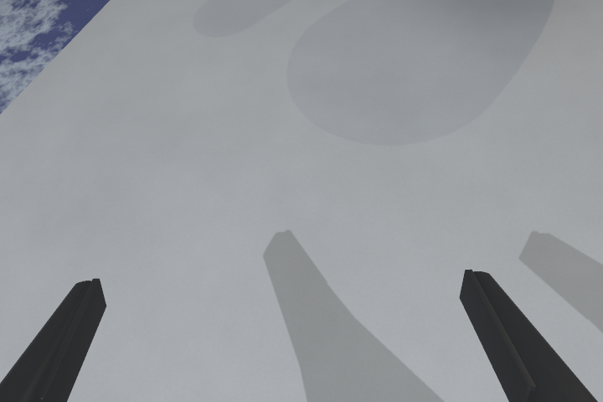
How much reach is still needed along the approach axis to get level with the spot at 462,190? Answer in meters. 0.072 m
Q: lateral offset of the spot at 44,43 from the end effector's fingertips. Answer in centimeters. 13.7 cm left
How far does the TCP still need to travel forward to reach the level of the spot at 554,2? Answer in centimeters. 15.5 cm
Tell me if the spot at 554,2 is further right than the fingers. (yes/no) yes
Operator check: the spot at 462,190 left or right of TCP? right
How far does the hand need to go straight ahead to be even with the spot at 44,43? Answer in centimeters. 20.8 cm
